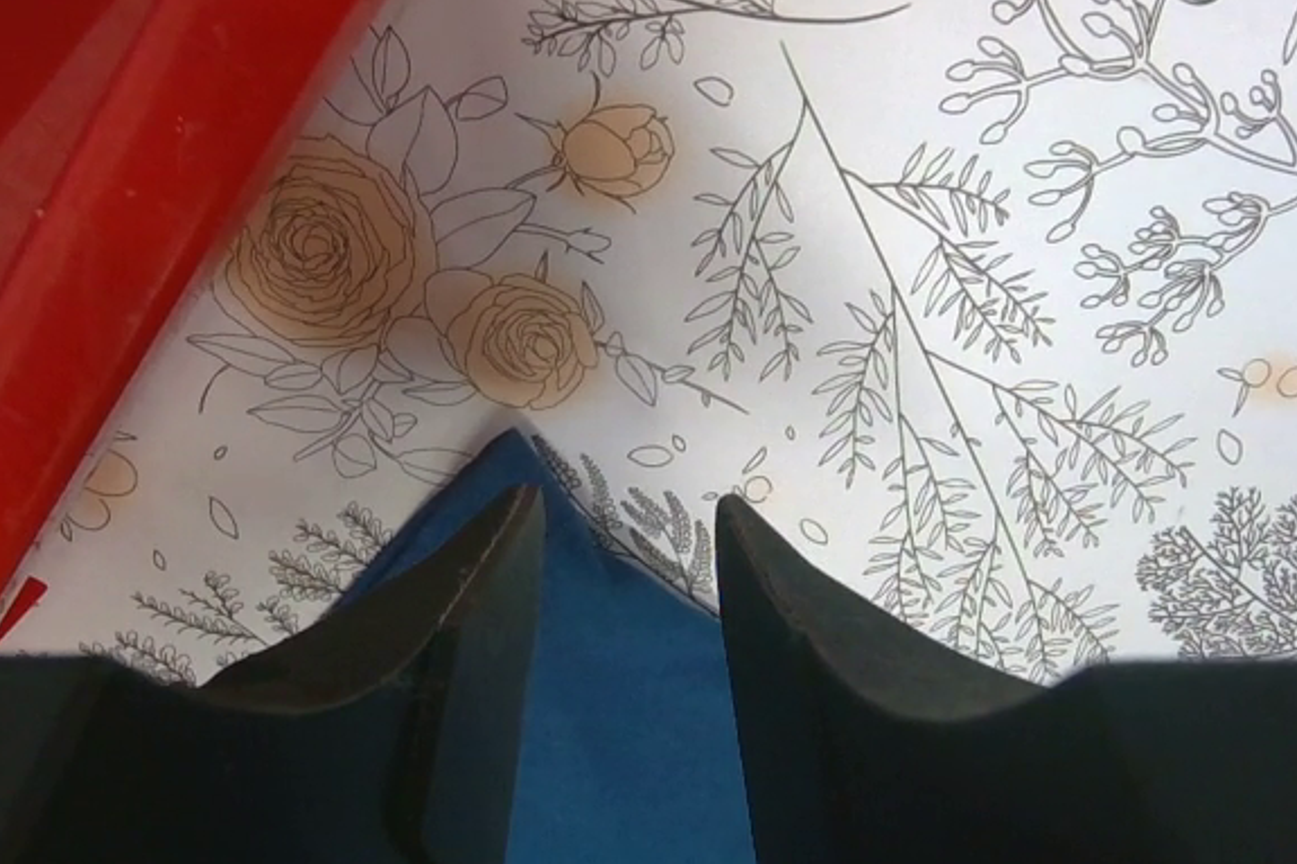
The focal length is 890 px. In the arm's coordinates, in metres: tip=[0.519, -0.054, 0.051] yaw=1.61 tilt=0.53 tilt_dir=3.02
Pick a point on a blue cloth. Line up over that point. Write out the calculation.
Blue cloth: at (630, 847)
Going straight down, the gripper lands at: (609, 444)
Error right in the picture ≈ 0.005 m
Error up in the picture ≈ -0.110 m
Picture right, in the arm's axes = (cos(yaw), sin(yaw)) = (cos(1.61), sin(1.61)) = (-0.039, 0.999)
Picture up, in the arm's axes = (-sin(yaw), cos(yaw)) = (-0.999, -0.039)
Move = error right * picture right + error up * picture up = 0.005 * (-0.039, 0.999) + (-0.110) * (-0.999, -0.039) = (0.110, 0.009) m
New position = tip + move = (0.519, -0.054) + (0.110, 0.009) = (0.629, -0.045) m
Length of the move = sqrt(0.110^2 + 0.009^2) = 0.110 m
Lined up to begin with (within 0.02 m)? 0.110 >= 0.02, so no
